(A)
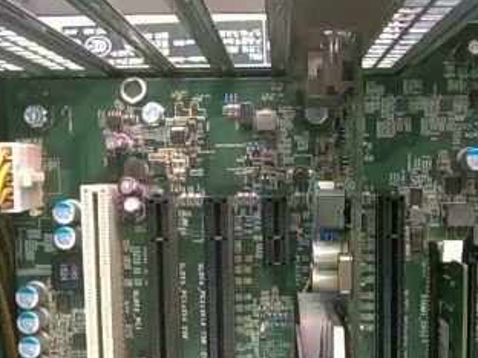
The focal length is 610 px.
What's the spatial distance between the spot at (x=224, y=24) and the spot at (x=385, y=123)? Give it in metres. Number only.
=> 0.085
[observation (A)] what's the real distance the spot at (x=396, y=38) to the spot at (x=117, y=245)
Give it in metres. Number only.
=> 0.120
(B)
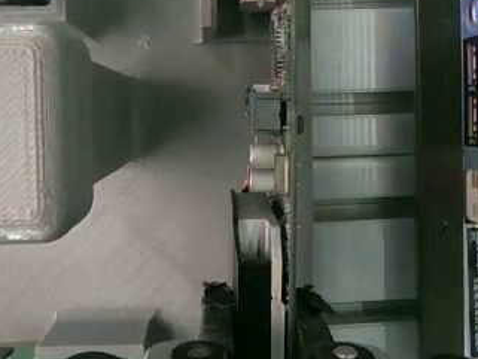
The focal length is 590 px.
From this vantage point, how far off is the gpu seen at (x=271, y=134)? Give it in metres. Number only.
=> 0.148
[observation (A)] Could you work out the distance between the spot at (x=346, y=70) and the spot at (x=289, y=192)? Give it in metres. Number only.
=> 0.050
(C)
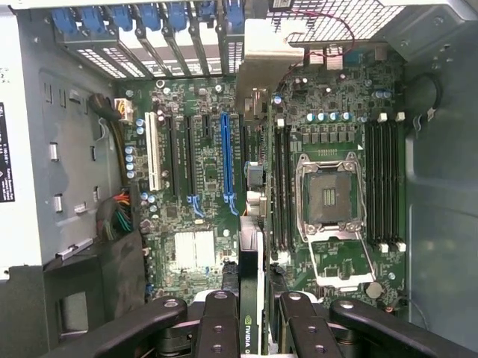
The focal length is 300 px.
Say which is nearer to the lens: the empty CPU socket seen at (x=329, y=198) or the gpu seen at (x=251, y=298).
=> gpu
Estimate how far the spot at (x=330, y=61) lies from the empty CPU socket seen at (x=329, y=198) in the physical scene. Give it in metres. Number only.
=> 0.149
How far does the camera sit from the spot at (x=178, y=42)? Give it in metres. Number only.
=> 0.235
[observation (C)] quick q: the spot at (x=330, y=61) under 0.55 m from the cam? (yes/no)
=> yes
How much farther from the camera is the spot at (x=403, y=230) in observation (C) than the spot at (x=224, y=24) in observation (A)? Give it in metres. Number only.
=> 0.191
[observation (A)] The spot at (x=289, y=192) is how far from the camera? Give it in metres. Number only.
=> 0.218
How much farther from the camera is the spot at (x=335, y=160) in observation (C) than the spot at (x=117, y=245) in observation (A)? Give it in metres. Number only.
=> 0.119
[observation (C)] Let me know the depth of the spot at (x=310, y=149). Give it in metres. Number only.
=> 0.336
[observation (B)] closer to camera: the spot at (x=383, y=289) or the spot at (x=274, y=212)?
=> spot at (x=274, y=212)
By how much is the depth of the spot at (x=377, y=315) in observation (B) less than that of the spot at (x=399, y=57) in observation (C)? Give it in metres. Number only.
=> 0.101
